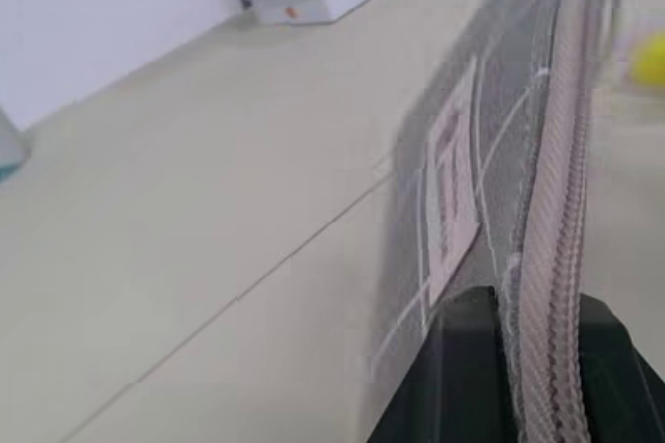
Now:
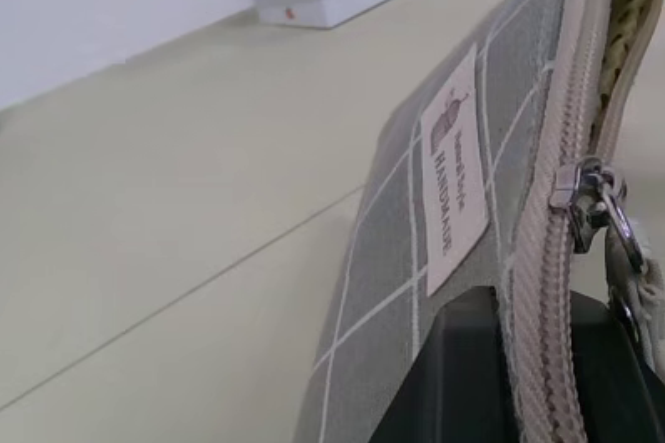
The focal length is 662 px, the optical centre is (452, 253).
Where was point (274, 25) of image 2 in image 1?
[276, 25]
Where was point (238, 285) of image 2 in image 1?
[330, 241]
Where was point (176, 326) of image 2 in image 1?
[286, 280]
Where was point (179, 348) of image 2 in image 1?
[297, 296]
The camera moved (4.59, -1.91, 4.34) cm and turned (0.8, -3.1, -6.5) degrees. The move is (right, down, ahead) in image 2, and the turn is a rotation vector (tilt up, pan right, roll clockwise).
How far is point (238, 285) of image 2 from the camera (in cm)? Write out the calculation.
Same point in image 1: (330, 241)
Lens distortion: small
With the camera's turn undone = (330, 241) rotated by (-0.8, 3.1, 6.5) degrees = (368, 239)
Parallax in x = 368 - 238 = 130 px
Pixels from centre = 368 - 452 = -84 px
Depth = (focal length * move right - pixels from centre * move ahead) / parallax = (662 * 4.59 - (-84) * 4.34) / 130 = (3038.58 - (-364.56)) / 130 = 3403.14 / 130 = 26.2 cm
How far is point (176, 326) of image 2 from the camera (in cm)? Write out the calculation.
Same point in image 1: (286, 280)
Lens distortion: small
With the camera's turn undone = (286, 280) rotated by (-0.8, 3.1, 6.5) degrees = (321, 272)
Parallax in x = 321 - 176 = 145 px
Pixels from centre = 321 - 452 = -131 px
Depth = (focal length * move right - pixels from centre * move ahead) / parallax = (662 * 4.59 - (-131) * 4.34) / 145 = (3038.58 - (-568.54)) / 145 = 3607.12 / 145 = 24.9 cm
